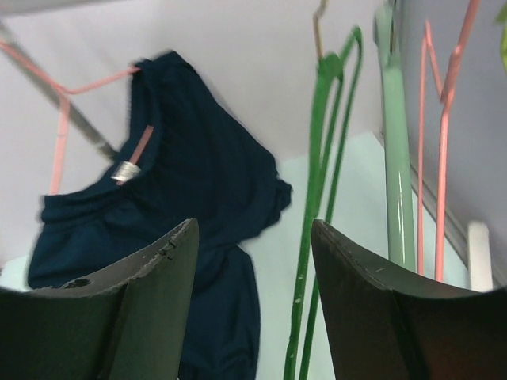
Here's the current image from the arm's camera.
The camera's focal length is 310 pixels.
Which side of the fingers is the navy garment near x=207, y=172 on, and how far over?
Around 9.0 cm to the left.
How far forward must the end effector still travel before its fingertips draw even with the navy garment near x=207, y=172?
31.3 cm ahead.
